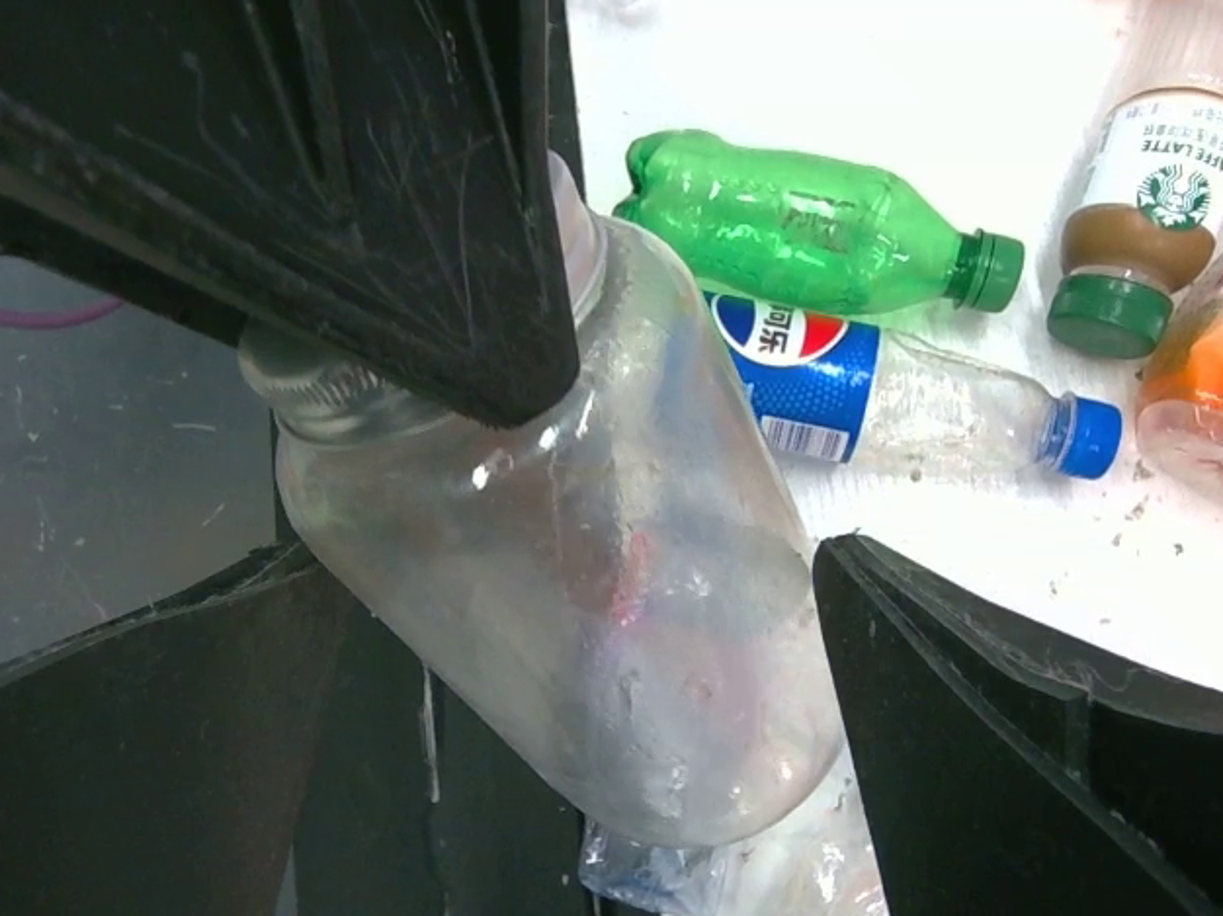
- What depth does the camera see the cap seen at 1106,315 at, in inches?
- I'd say 12.2in.
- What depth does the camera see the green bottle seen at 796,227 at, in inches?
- I'd say 12.9in.
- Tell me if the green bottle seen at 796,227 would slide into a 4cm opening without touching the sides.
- No.
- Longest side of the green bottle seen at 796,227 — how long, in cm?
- I'd guess 15.4cm.
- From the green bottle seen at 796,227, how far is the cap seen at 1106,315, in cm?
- Estimated: 11.8cm.
